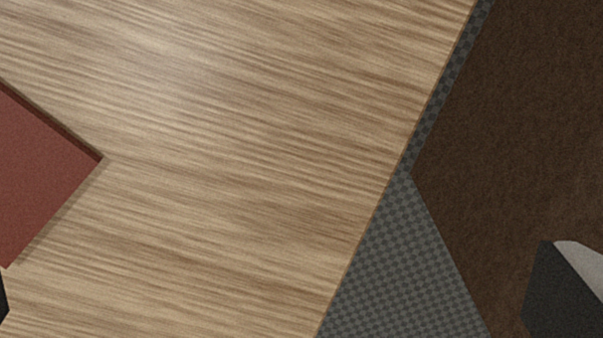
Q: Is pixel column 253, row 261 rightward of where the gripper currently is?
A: no
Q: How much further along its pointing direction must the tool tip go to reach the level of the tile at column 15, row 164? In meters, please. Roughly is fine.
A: 0.15 m
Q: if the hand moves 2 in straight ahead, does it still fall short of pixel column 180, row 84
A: yes
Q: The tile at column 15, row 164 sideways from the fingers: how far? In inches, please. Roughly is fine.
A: left by 5 in
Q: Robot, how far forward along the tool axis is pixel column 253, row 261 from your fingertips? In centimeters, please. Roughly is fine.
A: 15 cm
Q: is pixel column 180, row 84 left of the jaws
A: yes
